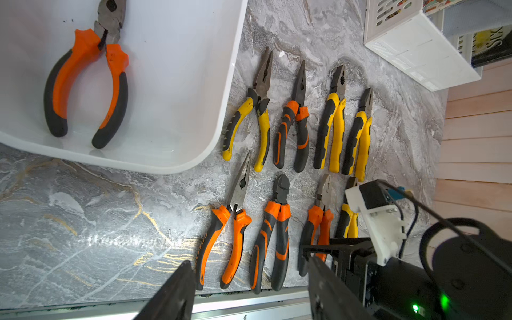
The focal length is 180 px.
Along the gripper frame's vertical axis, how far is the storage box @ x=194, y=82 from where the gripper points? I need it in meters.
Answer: 0.072 up
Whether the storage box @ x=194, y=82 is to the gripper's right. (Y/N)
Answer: N
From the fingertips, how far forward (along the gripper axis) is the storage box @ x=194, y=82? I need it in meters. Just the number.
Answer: 0.169
